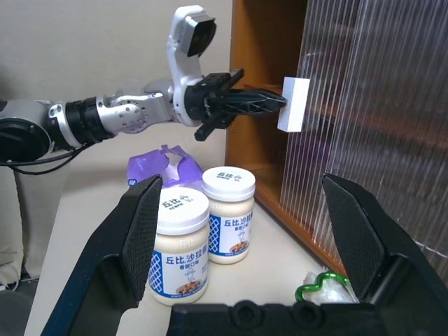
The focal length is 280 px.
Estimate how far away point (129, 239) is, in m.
0.072
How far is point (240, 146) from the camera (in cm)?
43.7
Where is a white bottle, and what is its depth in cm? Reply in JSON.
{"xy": [229, 185], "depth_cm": 26.0}
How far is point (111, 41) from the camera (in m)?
0.825
